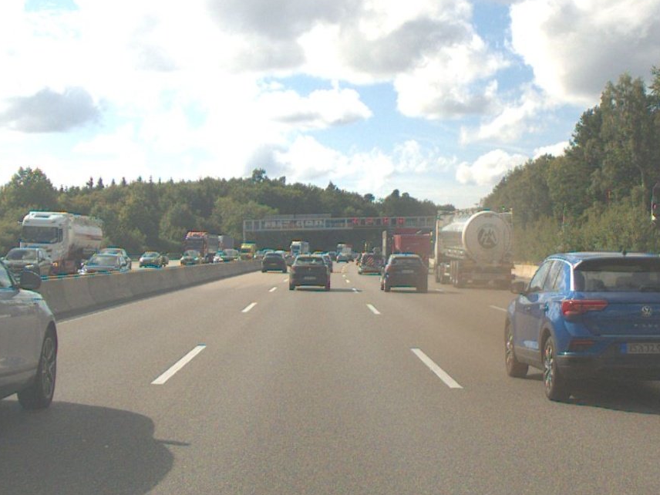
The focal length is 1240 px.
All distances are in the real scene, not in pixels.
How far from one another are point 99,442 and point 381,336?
13.5m

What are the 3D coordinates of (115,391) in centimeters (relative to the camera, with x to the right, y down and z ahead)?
(-238, 152, 1384)

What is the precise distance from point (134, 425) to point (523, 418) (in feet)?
11.8

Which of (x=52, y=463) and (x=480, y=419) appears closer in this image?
(x=52, y=463)

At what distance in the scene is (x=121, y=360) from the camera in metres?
17.9

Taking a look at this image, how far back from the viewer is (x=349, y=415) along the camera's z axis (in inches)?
472

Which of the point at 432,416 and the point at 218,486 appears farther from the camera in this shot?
the point at 432,416

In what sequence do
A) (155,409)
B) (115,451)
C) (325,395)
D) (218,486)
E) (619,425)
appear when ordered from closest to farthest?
(218,486)
(115,451)
(619,425)
(155,409)
(325,395)

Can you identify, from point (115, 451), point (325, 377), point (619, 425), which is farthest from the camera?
point (325, 377)

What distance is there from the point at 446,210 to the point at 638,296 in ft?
189

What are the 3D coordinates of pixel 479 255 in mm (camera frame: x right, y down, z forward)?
(6771, 354, 56059)

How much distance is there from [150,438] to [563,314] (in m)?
4.82

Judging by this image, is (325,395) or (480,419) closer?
(480,419)

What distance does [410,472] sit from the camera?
29.0ft

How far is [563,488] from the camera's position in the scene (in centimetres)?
826

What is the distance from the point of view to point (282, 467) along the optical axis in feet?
29.6

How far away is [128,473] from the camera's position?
8.66 metres

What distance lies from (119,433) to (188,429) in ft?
1.95

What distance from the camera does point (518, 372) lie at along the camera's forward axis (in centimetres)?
1639

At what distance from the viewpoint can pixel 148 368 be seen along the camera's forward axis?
1657 cm

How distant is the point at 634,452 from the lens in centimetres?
975

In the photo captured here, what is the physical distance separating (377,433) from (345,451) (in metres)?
0.98

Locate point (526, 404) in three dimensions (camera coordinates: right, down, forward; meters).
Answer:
(2.04, 1.55, 12.88)
